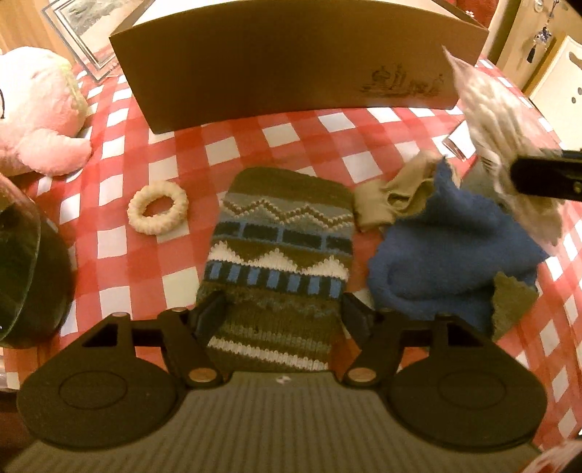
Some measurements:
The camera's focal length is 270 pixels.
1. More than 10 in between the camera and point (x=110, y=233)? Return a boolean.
False
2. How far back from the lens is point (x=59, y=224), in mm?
196 mm.
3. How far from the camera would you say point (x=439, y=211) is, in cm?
15.4 cm.
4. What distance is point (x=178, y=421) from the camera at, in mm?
42 mm.
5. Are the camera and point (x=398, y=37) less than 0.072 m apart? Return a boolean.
False
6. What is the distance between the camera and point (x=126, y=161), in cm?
22.3 cm.
